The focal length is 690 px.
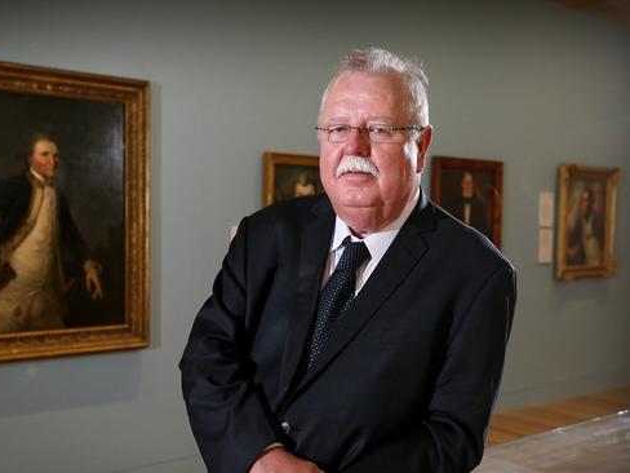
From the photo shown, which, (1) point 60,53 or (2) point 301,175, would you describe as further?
(2) point 301,175

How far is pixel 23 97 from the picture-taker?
4186 mm

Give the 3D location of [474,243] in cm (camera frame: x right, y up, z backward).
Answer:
(46, -2, -201)

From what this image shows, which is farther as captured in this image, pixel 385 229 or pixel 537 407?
pixel 537 407

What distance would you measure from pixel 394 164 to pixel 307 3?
3.90 metres

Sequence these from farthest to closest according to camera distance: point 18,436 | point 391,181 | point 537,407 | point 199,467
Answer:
point 537,407 > point 199,467 > point 18,436 > point 391,181

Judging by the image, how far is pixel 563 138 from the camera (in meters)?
7.57

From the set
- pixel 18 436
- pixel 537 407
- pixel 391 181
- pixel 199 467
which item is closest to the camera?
pixel 391 181

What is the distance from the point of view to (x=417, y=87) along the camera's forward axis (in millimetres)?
1960

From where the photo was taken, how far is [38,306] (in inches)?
170

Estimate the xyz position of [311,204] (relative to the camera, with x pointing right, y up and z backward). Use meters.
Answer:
(-0.01, 0.10, -2.24)

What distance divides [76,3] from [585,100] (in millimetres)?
5660

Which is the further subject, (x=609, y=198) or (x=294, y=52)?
(x=609, y=198)

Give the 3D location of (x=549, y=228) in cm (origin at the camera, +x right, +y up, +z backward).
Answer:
(247, 9, -744)

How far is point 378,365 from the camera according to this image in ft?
6.30

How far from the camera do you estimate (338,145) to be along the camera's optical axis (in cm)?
192

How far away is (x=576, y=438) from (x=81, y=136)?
3360 mm

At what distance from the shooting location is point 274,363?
2.06m

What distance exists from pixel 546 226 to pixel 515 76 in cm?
159

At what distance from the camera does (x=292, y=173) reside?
5.38m

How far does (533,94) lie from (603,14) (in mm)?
1439

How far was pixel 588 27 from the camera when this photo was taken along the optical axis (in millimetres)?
7710

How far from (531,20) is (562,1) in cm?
57
